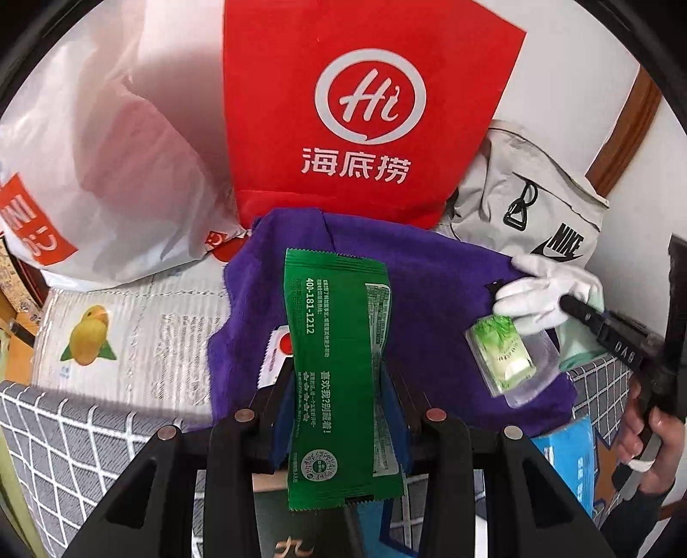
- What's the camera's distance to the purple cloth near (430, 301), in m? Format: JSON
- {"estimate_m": 0.258}
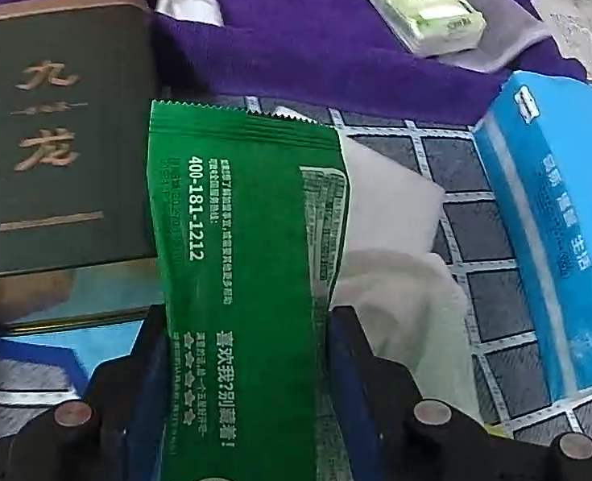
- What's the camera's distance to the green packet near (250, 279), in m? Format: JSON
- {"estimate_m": 0.117}
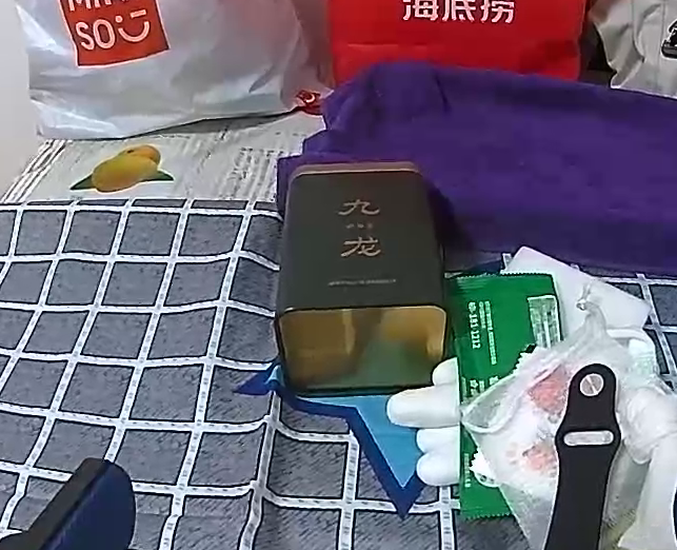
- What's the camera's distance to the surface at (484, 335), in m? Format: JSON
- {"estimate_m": 0.301}
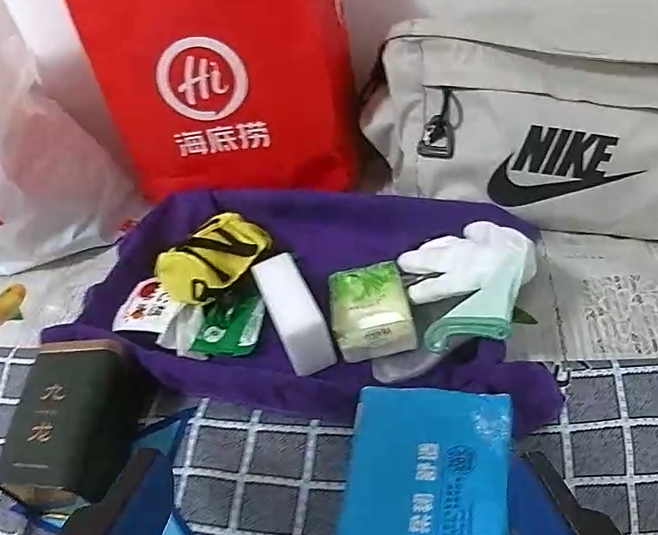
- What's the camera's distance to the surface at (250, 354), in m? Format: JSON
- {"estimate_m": 0.392}
